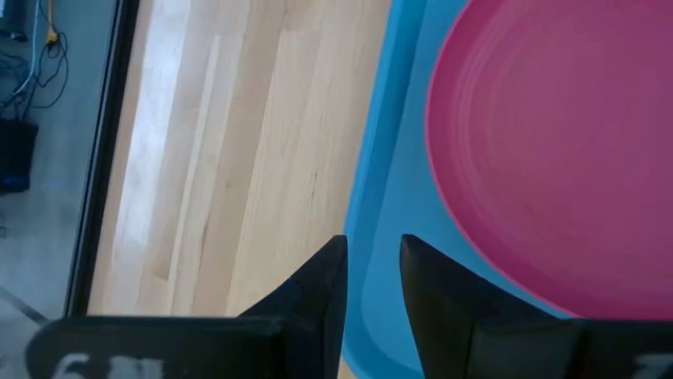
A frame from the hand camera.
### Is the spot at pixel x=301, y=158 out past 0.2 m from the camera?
yes

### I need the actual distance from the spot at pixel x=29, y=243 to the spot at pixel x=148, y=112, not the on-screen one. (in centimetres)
244.9 cm

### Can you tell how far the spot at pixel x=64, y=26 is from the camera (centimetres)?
205.9 cm

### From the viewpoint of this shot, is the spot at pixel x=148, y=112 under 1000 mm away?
yes

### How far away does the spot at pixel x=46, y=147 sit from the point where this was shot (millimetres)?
2092 mm

